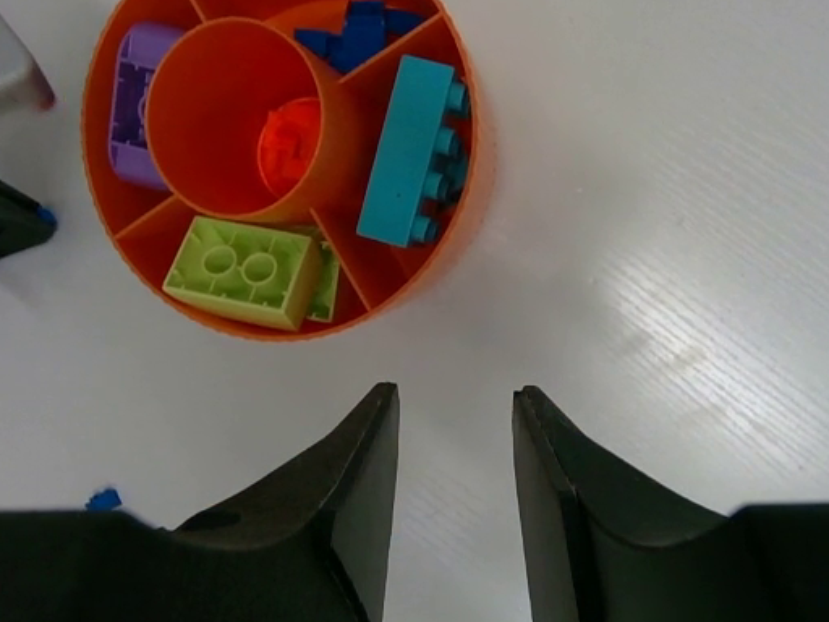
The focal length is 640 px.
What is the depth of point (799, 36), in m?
0.28
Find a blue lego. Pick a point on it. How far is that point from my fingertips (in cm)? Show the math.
Where the fingertips would meet: pixel (454, 397), depth ≈ 14.9 cm
Blue lego: pixel (420, 166), depth ≈ 22.0 cm
Ahead = object depth - fingertip depth = 22.0 - 14.9 = 7.1 cm
Right of the fingertips ≈ -1.3 cm
Down from the fingertips ≈ -6.9 cm
Straight-line distance = √(ahead² + right² + down²) = √(7.1² + (-1.3)² + (-6.9)²) = 10.0 cm
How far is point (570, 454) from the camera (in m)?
0.10
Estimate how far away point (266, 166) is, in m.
0.26
